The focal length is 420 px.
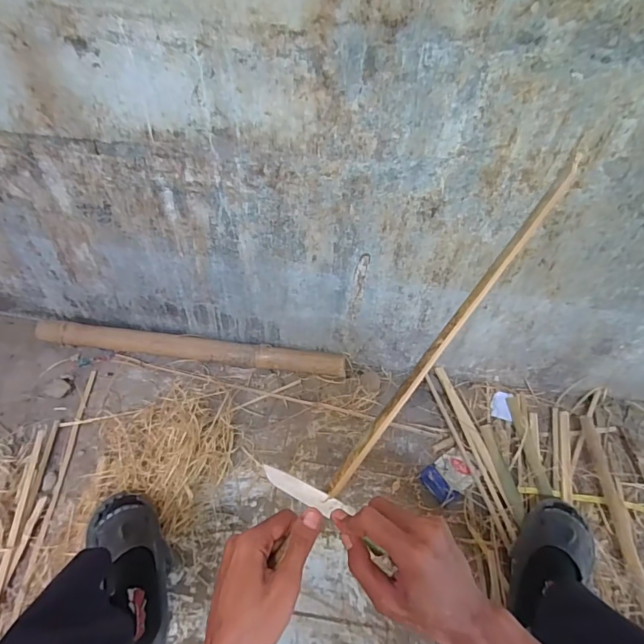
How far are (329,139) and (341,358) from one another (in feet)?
1.97

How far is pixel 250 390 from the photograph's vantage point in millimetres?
1143

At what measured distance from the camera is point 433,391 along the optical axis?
112.9cm

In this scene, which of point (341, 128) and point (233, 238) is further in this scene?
point (233, 238)

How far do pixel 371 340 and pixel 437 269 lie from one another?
0.969 ft

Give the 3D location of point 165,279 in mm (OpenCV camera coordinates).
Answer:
(-402, -109, 1077)

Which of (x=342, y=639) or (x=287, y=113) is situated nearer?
(x=287, y=113)

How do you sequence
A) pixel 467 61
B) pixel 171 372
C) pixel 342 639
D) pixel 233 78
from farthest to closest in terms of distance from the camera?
1. pixel 171 372
2. pixel 342 639
3. pixel 233 78
4. pixel 467 61

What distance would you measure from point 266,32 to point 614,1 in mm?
477

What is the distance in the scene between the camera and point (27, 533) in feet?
2.89

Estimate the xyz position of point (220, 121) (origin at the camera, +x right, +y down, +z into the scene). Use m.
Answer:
(-0.182, -0.357, 0.746)

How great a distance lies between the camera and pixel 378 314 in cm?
105.4

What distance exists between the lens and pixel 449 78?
0.65 meters

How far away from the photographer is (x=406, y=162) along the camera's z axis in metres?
0.76

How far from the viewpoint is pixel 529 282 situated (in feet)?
3.02

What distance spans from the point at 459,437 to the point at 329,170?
0.71m

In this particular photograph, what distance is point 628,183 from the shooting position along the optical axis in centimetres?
73.0

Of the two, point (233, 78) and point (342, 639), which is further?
point (342, 639)

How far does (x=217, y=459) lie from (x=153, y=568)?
0.23 meters

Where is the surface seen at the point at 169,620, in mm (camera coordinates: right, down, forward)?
(-294, 574, 805)

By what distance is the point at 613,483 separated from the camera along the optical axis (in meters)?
0.98

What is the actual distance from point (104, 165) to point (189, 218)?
7.36 inches

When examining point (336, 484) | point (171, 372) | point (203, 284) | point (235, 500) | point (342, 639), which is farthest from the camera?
point (171, 372)
